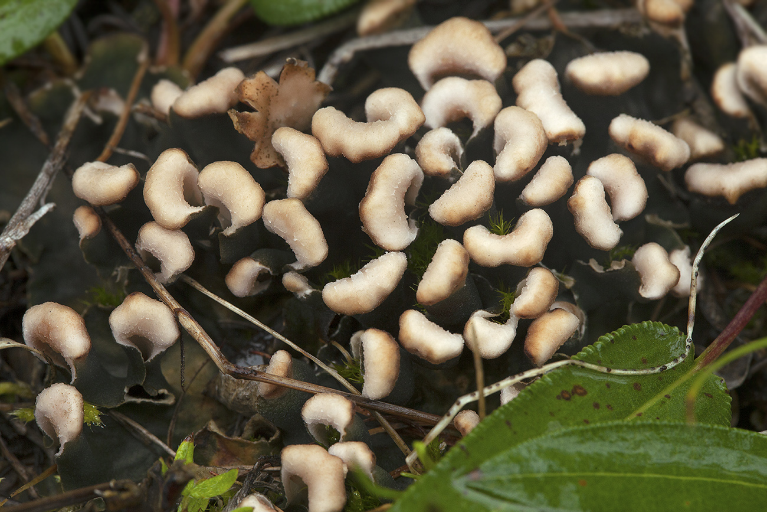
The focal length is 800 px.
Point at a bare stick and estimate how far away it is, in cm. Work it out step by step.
Location: (577, 361)
Endpoints: (406, 460), (737, 214)
Apparent size = √((737 - 406)² + (460 - 214)²) = 412 px
True size ≈ 3.1 cm
Distance = focal length · true size / apparent size = 800 · 3.1 / 412 = 6.0 cm
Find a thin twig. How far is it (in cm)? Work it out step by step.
Location: (222, 360)
Endpoints: (94, 209), (434, 421)
Apparent size = √((434 - 94)² + (421 - 209)²) = 401 px
True size ≈ 3.3 cm
Distance = focal length · true size / apparent size = 800 · 3.3 / 401 = 6.6 cm
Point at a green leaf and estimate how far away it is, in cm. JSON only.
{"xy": [214, 485], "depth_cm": 6.0}
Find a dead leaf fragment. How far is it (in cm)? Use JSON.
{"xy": [278, 107], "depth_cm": 7.0}
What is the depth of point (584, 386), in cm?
6.1
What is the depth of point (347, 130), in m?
0.064
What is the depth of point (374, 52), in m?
0.084
